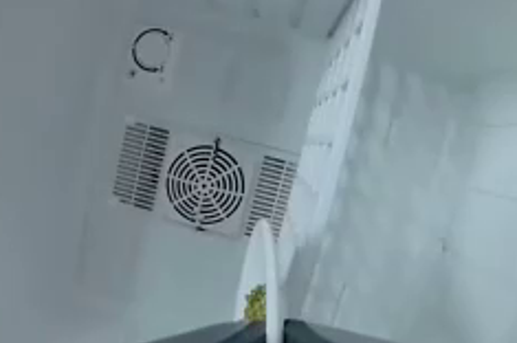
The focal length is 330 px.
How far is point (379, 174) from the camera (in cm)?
34.4
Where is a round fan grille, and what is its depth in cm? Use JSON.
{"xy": [203, 176], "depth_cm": 33.0}
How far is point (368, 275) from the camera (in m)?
0.351
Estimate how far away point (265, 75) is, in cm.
33.0
